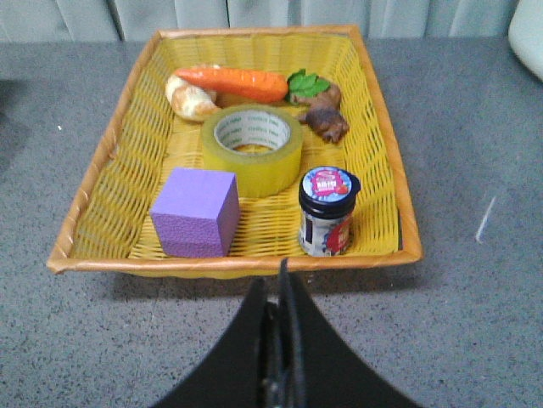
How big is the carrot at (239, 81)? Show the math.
Physical span ≈ 13.9 cm
Edge pixels: (177, 69), (287, 91)
Span in the image = √((287 - 177)² + (91 - 69)²) = 112 px
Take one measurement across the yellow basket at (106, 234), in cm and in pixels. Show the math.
Physical span ≈ 29.9 cm
Edge pixels: (93, 157), (398, 148)
Span in the image = √((398 - 93)² + (157 - 148)²) = 305 px
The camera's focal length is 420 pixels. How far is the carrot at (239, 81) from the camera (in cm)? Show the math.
Distance = focal length · physical span / span in the image = 420 · 13.9 / 112 = 52.1 cm
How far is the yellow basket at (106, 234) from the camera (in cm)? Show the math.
Distance = focal length · physical span / span in the image = 420 · 29.9 / 305 = 41.2 cm
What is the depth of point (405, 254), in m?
0.325
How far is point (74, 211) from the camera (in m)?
0.360
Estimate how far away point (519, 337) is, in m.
0.338
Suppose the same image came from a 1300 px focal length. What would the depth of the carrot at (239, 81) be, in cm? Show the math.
Distance = focal length · physical span / span in the image = 1300 · 13.9 / 112 = 161.3 cm
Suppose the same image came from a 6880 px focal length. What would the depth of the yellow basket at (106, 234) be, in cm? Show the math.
Distance = focal length · physical span / span in the image = 6880 · 29.9 / 305 = 674.5 cm
